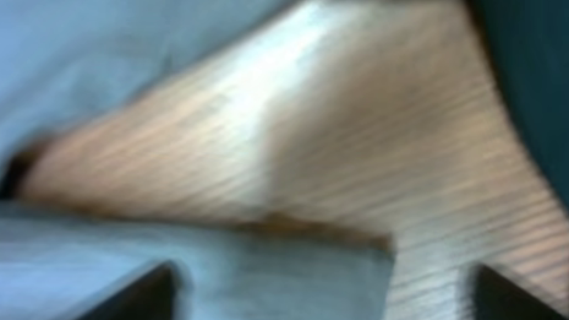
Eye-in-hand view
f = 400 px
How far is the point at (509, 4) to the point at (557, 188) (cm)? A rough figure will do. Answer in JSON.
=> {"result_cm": 8}
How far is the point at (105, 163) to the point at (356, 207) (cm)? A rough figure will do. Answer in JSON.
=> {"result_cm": 11}
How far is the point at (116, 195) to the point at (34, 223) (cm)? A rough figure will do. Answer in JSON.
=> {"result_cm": 4}
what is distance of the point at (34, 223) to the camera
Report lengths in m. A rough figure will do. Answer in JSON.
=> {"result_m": 0.19}
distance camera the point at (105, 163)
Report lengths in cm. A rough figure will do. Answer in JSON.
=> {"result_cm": 18}
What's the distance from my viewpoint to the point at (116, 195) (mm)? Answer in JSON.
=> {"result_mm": 188}
